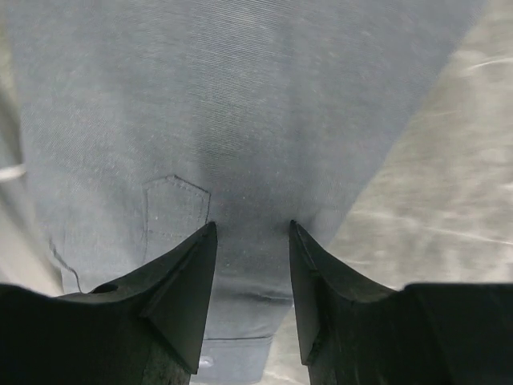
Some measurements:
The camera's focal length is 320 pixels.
How far across, left or right, is the cuff near (240, 337) from the jaws?
Answer:
Left: 0.8 cm
